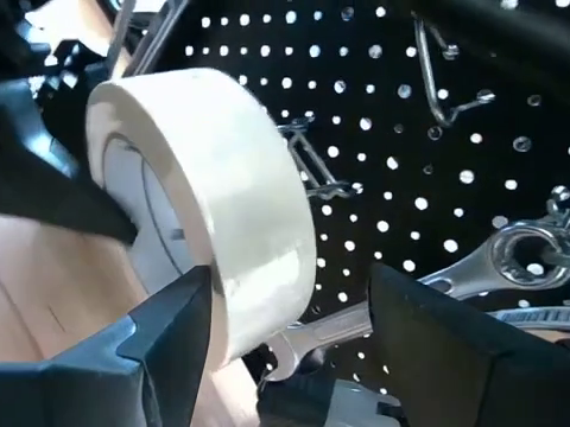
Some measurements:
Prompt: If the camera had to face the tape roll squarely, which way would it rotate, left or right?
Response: Left.

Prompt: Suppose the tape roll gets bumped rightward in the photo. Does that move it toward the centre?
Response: Yes.

